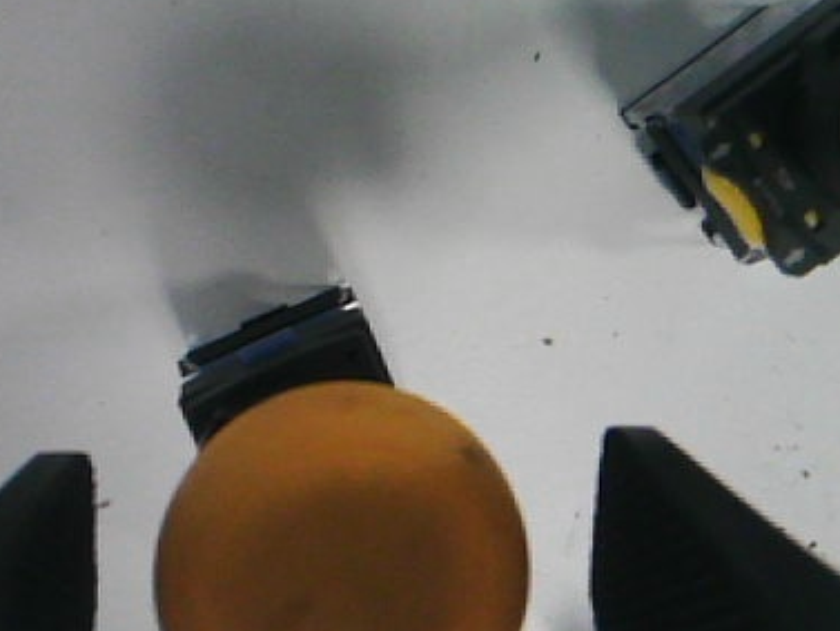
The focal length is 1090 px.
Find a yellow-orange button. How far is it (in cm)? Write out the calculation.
Position in the image: (339, 567)
Opposite edges: (154, 568), (529, 568)
Size in pixels = 529 - 154 = 375 px
True size: about 3.8 cm
Distance from the camera = focal length * true size / size in pixels = 1090 * 3.8 / 375 = 11.0 cm
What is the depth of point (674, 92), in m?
0.177
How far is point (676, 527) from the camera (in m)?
0.101
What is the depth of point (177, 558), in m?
0.110
